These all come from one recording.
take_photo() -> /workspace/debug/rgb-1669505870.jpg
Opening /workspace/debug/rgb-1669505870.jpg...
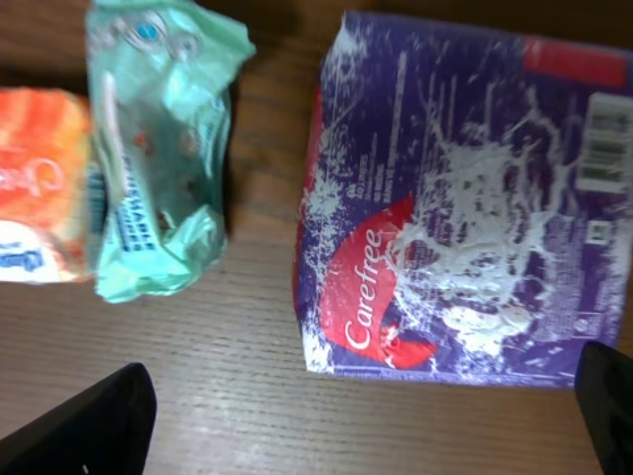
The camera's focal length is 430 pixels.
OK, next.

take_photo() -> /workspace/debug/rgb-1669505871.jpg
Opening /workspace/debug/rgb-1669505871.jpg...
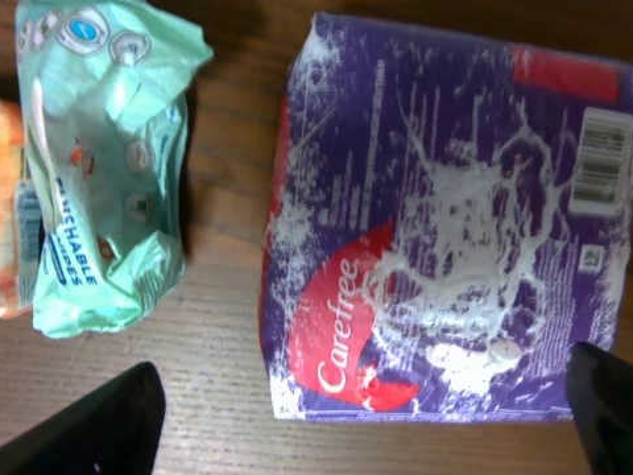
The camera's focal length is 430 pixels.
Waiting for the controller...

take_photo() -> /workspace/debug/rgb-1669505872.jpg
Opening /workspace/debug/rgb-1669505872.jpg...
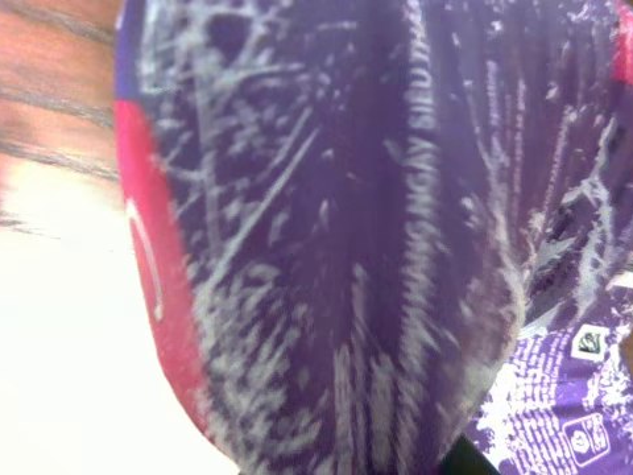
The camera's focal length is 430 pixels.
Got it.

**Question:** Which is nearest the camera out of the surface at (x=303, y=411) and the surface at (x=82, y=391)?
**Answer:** The surface at (x=303, y=411)

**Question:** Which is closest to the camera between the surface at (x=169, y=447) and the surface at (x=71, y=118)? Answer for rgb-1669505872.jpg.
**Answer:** The surface at (x=71, y=118)

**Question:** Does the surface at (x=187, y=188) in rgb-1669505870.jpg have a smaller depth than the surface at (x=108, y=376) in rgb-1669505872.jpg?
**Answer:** No

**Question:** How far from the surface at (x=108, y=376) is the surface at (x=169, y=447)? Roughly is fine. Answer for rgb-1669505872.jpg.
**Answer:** Approximately 3cm

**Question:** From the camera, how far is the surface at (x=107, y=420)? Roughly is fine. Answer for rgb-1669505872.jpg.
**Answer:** Approximately 12cm

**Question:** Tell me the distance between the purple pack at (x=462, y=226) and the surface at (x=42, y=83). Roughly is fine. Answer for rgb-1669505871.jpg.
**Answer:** Approximately 12cm

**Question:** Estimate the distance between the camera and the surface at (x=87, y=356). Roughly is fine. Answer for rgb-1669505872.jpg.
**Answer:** Approximately 12cm

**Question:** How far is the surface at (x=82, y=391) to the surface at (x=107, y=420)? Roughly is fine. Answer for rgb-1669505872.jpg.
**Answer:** Approximately 1cm

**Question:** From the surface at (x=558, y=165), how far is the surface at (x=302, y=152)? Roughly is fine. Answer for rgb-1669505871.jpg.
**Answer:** Approximately 8cm

